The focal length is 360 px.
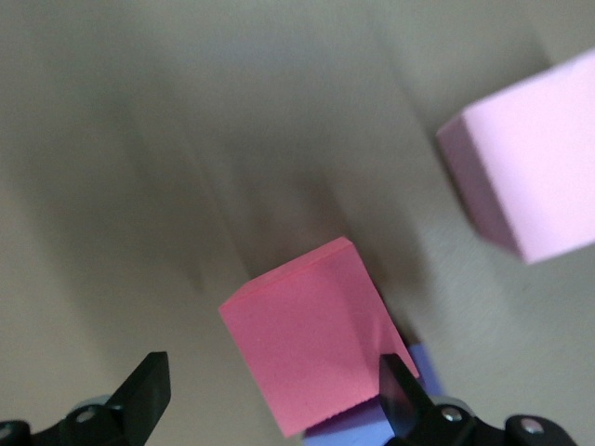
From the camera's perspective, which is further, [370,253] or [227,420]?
[227,420]

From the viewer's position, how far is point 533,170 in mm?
119

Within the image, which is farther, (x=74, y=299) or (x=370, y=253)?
(x=74, y=299)

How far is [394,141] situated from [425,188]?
2.9cm

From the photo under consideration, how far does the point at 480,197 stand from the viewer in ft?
0.487

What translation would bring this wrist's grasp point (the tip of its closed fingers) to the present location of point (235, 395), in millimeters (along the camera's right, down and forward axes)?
(-28, 44, 53)

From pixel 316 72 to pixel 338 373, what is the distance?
147mm

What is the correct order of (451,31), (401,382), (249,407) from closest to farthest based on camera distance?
1. (401,382)
2. (451,31)
3. (249,407)

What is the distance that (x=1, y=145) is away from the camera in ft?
0.762

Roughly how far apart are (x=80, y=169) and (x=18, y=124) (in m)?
0.053

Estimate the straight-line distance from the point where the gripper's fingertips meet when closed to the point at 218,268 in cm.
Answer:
6.9

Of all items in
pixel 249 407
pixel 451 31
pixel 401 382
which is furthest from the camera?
pixel 249 407

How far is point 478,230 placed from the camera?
6.90 inches

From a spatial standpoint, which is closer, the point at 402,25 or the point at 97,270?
the point at 402,25

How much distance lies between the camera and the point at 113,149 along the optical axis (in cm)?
21.7

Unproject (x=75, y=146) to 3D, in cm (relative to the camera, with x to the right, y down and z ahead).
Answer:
(-13.9, -4.9, 22.2)

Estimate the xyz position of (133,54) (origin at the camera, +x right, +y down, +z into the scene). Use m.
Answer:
(-0.097, -0.100, 0.208)

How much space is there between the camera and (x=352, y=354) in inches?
5.62

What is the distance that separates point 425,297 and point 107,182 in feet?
0.649

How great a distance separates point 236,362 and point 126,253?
0.312 feet

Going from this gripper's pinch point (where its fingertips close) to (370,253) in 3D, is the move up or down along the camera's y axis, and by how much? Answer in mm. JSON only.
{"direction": "up", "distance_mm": 44}

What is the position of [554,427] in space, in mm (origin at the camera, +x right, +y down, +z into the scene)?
(67, 54, 95)

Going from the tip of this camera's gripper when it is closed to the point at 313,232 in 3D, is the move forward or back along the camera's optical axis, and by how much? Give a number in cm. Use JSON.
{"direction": "forward", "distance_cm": 3.4}

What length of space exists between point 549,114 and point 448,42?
8.1 cm

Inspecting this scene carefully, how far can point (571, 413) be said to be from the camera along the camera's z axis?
181 millimetres

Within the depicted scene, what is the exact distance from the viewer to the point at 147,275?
22.0 centimetres

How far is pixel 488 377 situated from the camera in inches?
7.34
